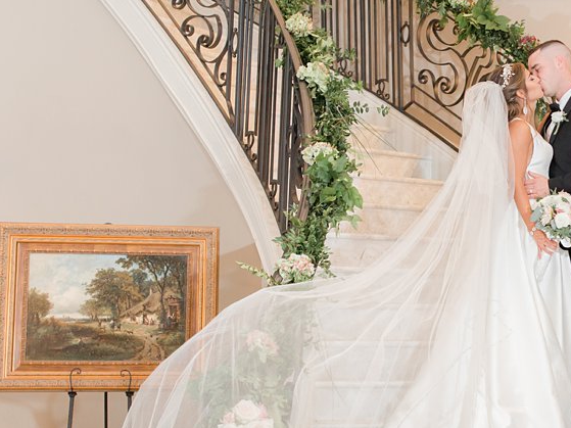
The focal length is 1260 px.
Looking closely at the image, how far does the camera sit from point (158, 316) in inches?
302

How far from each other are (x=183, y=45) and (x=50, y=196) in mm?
1200

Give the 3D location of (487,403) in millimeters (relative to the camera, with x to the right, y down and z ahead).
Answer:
(830, 783, 5116)

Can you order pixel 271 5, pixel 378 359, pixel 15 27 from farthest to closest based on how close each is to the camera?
pixel 15 27
pixel 271 5
pixel 378 359

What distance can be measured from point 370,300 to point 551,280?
3.34 ft

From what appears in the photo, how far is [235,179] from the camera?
290 inches

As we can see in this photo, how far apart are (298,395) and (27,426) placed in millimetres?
3280

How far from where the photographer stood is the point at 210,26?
7.83 m

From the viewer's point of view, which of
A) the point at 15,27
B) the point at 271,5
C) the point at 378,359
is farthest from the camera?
the point at 15,27

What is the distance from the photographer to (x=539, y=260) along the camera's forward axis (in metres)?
5.67

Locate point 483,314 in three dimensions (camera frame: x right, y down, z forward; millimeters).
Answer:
(827, 420, 5205)

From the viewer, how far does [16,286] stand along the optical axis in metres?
7.64

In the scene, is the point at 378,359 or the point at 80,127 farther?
the point at 80,127

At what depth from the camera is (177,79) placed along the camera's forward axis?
300 inches

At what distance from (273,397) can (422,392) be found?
0.67 metres

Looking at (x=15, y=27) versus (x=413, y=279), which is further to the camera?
(x=15, y=27)

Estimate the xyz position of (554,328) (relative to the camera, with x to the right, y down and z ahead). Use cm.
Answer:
(120, 51, 552)

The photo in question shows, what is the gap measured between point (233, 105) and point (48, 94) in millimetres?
1114

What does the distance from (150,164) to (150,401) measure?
3110 mm

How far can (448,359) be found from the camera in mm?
5162

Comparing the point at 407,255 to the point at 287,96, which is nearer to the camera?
the point at 407,255

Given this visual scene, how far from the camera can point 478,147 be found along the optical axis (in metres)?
5.55

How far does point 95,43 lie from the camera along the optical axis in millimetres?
7749
